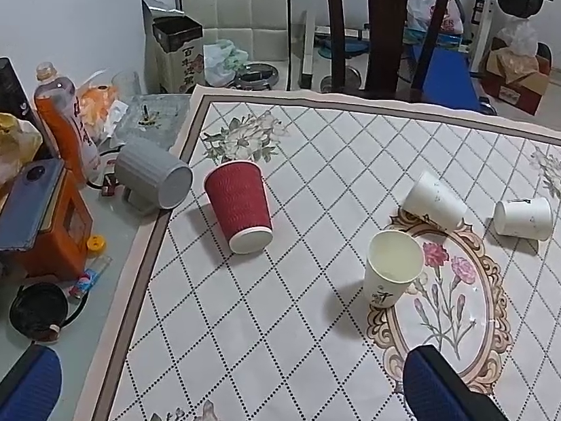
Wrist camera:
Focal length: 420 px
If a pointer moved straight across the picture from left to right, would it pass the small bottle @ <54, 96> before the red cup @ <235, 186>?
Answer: Yes
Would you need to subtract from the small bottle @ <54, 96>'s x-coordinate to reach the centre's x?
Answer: No
